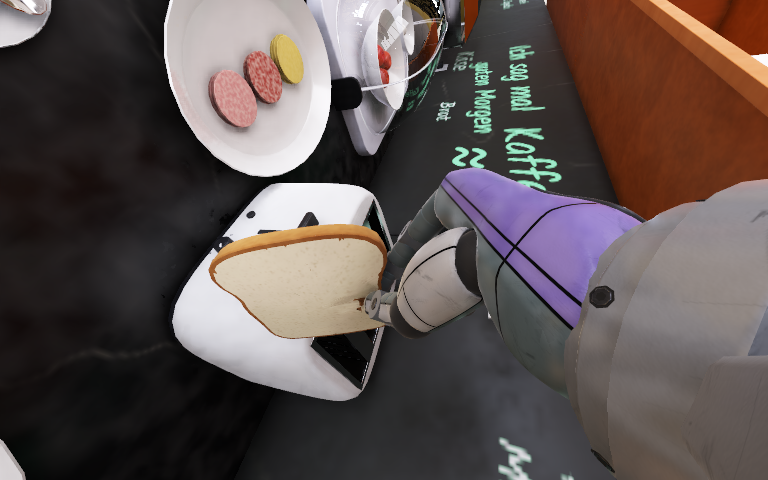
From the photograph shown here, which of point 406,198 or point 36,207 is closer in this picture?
point 36,207

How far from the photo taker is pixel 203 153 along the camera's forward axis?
1.196 ft

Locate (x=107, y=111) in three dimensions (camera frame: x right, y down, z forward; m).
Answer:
(-0.275, -0.128, 0.272)

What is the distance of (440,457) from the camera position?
0.394 m

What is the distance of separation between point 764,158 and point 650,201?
0.214 metres

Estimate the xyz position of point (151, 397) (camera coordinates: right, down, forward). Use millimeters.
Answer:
(-273, 185, 321)

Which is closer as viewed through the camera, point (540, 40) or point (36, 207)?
point (36, 207)

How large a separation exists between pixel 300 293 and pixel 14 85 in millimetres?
291

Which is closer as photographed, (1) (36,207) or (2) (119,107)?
(1) (36,207)

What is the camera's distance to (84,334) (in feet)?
0.866

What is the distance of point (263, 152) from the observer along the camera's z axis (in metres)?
0.442

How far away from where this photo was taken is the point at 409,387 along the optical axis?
1.519 feet

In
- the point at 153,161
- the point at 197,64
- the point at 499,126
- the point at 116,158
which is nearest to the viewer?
the point at 116,158

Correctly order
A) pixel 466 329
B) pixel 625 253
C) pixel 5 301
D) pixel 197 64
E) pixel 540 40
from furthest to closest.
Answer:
pixel 540 40
pixel 466 329
pixel 197 64
pixel 5 301
pixel 625 253

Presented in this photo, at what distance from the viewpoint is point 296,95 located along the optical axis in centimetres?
51.9

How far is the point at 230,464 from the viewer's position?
0.429 m

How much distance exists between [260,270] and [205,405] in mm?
354

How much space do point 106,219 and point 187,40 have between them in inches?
8.92

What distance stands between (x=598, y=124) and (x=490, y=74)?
0.630 meters

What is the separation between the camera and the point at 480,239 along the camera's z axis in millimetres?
81

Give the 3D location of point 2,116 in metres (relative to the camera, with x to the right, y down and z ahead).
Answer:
(-0.298, -0.096, 0.214)

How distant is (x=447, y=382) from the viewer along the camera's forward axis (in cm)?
45.4

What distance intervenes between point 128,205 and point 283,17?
1.310ft
